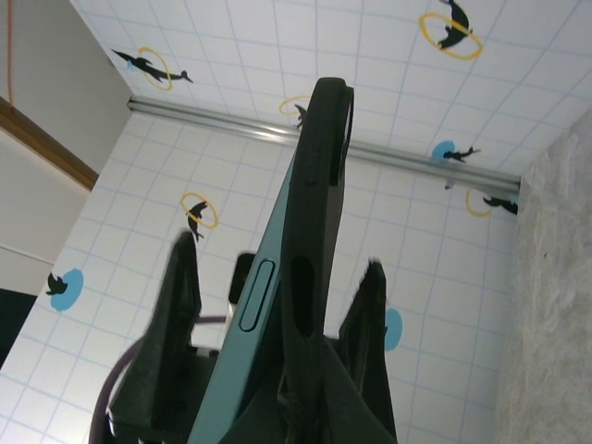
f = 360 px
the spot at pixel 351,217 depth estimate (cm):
81.2
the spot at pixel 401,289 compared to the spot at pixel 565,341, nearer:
spot at pixel 565,341
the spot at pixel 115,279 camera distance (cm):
79.4
